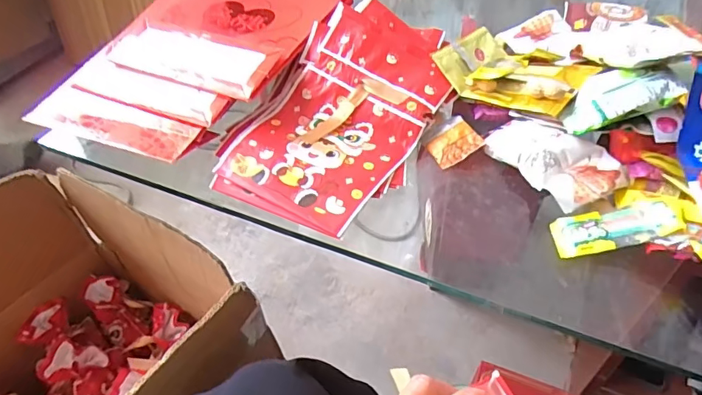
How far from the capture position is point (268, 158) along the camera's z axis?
46.5 centimetres

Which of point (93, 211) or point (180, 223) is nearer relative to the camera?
point (93, 211)

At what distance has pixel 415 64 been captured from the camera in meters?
0.509

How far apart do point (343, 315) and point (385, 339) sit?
91 millimetres

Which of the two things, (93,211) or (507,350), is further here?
(507,350)

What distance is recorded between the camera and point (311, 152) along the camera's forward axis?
47.3cm

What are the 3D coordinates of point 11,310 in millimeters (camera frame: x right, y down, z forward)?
(-477, 160, 688)

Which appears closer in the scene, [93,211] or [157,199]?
[93,211]

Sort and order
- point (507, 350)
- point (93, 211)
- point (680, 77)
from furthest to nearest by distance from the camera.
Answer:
1. point (507, 350)
2. point (93, 211)
3. point (680, 77)

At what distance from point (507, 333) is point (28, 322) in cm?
75.9

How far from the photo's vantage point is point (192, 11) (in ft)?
1.878

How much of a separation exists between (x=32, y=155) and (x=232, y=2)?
2.548ft

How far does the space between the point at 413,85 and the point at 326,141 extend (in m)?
0.107

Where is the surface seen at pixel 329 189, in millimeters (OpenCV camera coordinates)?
(-19, -7, 437)

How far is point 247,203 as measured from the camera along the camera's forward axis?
452 millimetres

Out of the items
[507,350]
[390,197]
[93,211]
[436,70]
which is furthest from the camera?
[390,197]

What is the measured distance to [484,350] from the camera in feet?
2.788

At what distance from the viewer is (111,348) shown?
748 millimetres

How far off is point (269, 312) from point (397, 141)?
0.542 m

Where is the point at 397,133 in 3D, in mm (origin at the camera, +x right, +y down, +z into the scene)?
(47, -64, 493)

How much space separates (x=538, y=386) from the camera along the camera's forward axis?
0.590m

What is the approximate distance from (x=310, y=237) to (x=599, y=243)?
0.240 m

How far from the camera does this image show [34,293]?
27.79 inches
